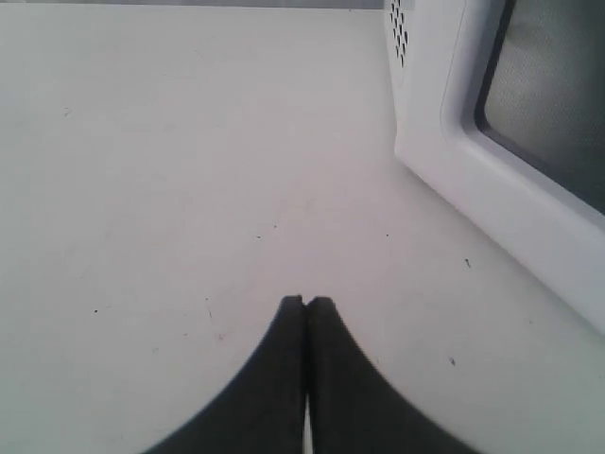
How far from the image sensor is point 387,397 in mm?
74

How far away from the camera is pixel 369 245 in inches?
12.39

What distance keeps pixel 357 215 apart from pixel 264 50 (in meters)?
0.304

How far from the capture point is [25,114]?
43.7 centimetres

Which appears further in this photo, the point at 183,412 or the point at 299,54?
the point at 299,54

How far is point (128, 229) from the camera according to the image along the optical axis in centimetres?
32.3

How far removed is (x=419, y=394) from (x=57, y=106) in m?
0.409

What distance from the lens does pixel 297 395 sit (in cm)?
7.5

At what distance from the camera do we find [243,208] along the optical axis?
1.118 ft

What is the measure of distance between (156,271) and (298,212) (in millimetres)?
106

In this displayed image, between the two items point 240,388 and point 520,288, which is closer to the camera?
point 240,388

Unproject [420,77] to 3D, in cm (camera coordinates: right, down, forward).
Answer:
(7.9, -8.6, 31.1)

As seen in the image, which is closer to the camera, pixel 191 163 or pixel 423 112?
pixel 423 112

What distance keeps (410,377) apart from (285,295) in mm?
84

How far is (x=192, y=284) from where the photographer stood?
0.286 metres

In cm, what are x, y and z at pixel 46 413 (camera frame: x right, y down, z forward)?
(-12.1, 9.9, 22.4)

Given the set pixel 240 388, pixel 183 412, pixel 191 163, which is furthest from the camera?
pixel 191 163

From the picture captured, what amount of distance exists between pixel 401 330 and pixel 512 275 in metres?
0.088

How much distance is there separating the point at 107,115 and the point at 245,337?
0.925 feet

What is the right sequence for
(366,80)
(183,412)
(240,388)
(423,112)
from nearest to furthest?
(240,388), (183,412), (423,112), (366,80)

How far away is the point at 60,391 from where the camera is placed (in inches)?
9.18

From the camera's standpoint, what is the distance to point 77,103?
0.455 meters

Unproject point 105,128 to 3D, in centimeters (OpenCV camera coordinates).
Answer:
(-17.5, -7.0, 42.1)
